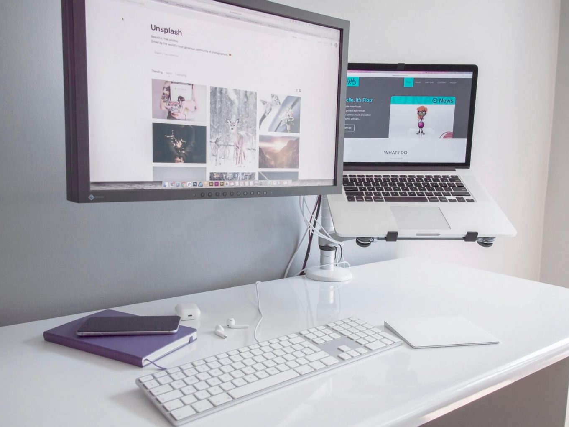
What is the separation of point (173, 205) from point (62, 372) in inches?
17.1

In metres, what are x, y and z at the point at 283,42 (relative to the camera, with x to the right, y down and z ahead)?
(0.00, -0.31, 0.81)

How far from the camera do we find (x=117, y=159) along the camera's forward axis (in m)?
0.66

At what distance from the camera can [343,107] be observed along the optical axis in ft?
2.94

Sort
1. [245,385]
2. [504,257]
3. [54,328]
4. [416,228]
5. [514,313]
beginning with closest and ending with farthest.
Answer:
1. [245,385]
2. [54,328]
3. [514,313]
4. [416,228]
5. [504,257]

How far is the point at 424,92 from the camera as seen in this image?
1.12 m

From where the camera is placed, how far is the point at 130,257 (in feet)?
2.87

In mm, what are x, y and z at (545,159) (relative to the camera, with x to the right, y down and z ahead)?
(981, -203, 1675)

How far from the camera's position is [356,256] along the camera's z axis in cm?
127

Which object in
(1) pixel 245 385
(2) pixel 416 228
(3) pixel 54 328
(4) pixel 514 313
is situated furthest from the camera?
(2) pixel 416 228

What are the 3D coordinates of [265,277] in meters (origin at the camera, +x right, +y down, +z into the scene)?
(-0.05, 0.16, 1.09)

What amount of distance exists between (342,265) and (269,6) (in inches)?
27.1

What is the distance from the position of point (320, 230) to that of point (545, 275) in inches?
45.4

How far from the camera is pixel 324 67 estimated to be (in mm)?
866

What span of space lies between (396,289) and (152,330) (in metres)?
0.54

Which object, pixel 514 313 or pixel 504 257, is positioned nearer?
pixel 514 313

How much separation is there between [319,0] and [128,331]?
0.91 metres

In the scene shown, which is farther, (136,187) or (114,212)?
(114,212)

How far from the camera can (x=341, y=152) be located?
0.91 m

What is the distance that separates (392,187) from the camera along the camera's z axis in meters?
1.09

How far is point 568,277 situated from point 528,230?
0.22 meters

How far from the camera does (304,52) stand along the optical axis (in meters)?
0.84
